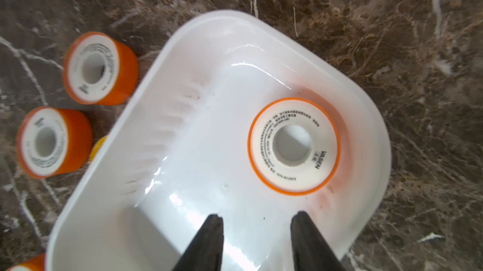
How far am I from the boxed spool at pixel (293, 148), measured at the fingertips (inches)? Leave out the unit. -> 3.2
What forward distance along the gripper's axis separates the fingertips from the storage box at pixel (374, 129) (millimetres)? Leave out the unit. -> 35
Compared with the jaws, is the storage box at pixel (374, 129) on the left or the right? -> right
